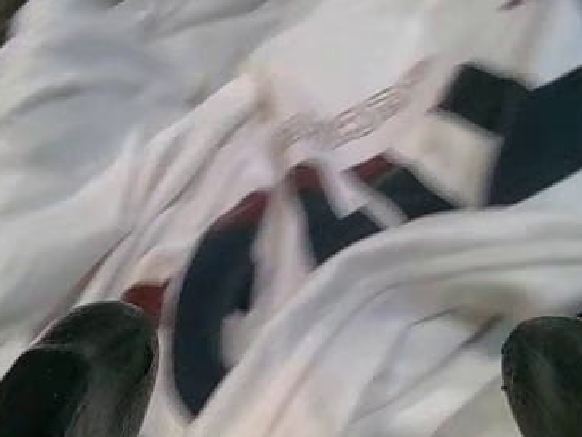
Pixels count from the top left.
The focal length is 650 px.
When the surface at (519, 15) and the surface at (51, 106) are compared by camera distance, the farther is the surface at (51, 106).
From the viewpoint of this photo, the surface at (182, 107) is 0.321 m away.
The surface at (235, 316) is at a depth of 0.215 m.
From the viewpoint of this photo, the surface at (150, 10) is 0.335 m away.
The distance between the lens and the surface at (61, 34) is 0.288 m.
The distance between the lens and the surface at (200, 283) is 0.223 m.
